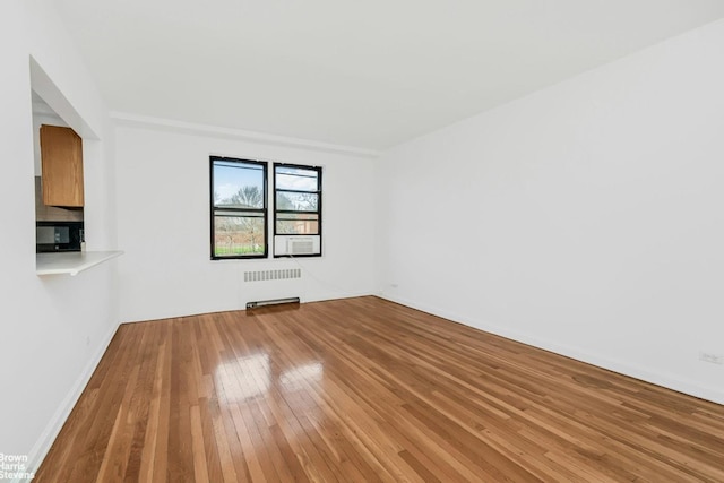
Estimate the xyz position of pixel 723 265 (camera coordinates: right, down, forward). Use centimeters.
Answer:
(289, 19, 250)

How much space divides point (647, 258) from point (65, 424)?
489 centimetres

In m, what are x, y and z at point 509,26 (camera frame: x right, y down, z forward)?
(1.18, -1.73, 2.51)

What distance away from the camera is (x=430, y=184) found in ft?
17.5

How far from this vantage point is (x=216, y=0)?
2.21 meters

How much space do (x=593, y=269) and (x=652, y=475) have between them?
76.6 inches

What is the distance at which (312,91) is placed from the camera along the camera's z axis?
367cm

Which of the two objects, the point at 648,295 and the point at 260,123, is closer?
the point at 648,295

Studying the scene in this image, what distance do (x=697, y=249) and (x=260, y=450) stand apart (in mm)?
3717

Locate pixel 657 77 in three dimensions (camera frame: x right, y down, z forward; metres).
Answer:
(2.66, -1.47, 2.81)

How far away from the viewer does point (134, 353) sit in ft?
11.4

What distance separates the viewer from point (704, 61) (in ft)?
8.43

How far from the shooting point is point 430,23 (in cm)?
246

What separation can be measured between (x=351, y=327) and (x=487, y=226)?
2.38 m

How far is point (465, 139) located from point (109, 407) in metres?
5.01

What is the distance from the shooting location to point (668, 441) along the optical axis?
2053 millimetres

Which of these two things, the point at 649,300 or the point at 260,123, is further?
the point at 260,123

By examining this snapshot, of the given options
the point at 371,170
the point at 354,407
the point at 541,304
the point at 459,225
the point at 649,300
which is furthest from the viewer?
the point at 371,170

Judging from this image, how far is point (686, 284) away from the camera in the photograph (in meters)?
2.67

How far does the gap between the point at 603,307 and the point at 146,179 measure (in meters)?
6.15

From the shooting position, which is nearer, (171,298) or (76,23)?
(76,23)

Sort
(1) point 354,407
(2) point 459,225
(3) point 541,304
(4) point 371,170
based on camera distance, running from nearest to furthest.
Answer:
(1) point 354,407 → (3) point 541,304 → (2) point 459,225 → (4) point 371,170

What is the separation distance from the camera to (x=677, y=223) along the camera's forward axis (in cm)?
272
